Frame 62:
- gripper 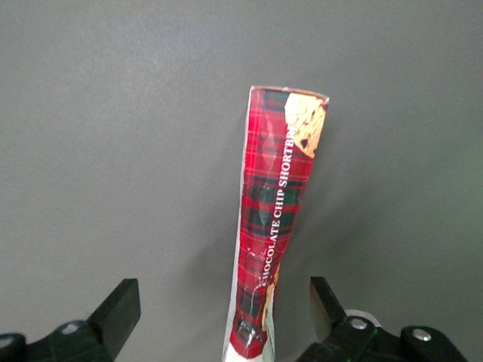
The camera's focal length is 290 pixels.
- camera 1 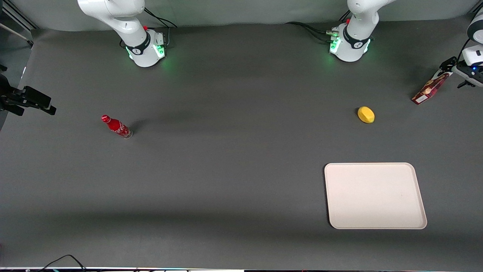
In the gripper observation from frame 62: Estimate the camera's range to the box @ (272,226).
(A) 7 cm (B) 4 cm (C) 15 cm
C
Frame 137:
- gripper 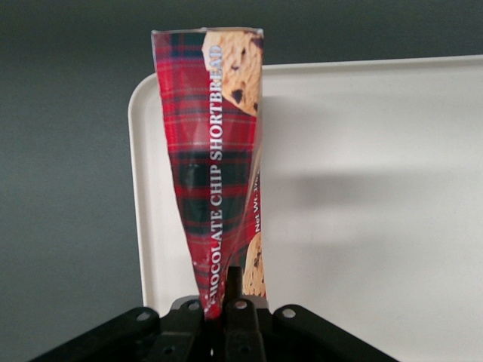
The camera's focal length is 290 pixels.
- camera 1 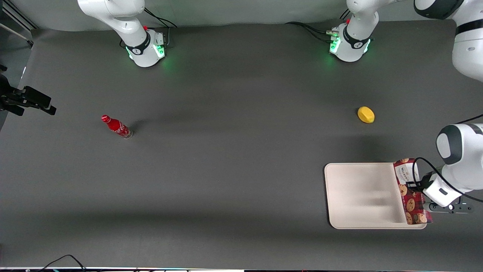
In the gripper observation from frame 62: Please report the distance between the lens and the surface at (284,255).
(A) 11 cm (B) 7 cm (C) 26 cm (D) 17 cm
C
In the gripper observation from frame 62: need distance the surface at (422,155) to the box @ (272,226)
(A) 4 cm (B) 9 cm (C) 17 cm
C
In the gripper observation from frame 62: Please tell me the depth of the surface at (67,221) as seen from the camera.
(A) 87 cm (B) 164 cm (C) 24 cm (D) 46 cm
C
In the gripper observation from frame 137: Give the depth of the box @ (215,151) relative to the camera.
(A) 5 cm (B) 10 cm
B
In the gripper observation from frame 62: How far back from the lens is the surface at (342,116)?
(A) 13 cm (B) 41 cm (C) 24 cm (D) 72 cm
C
